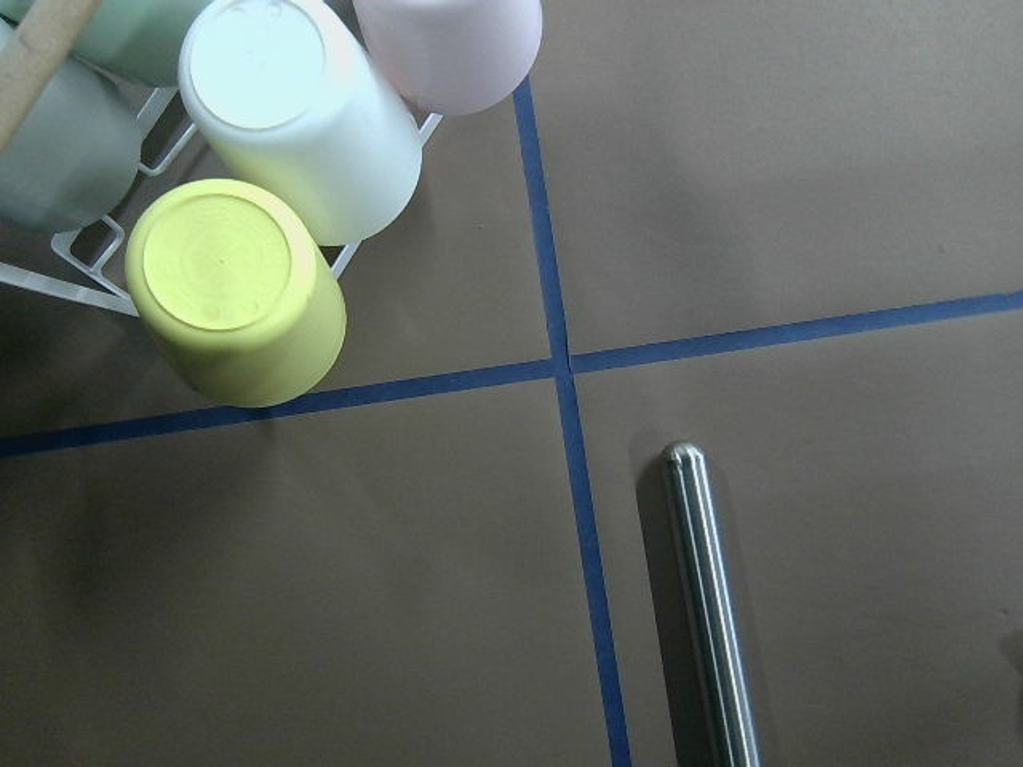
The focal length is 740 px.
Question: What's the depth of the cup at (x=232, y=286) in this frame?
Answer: 0.231 meters

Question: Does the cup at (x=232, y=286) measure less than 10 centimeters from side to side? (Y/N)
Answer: Y

